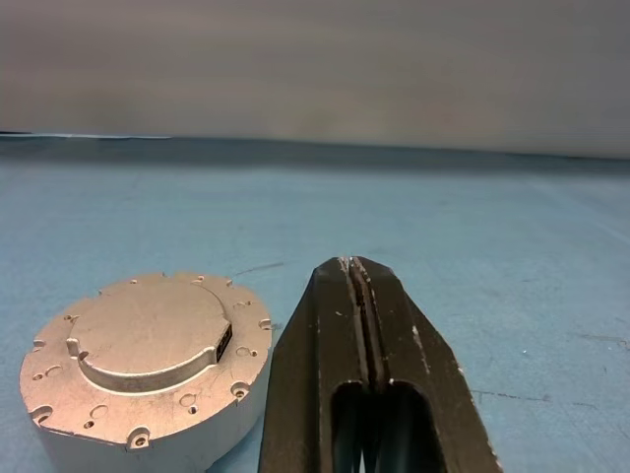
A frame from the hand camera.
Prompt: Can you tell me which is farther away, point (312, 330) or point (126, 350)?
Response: point (126, 350)

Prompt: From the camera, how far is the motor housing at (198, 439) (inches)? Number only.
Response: 5.1

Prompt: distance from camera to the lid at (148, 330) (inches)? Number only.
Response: 5.8

